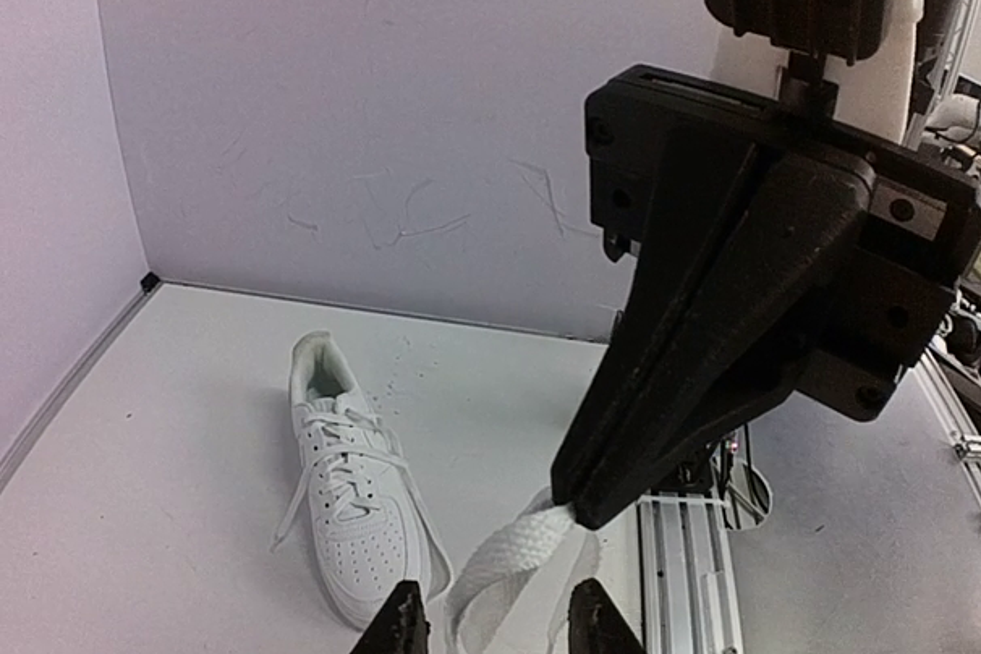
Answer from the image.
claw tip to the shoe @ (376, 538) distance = 368 mm.
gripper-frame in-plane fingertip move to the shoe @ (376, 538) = Left 106 mm, down 258 mm.
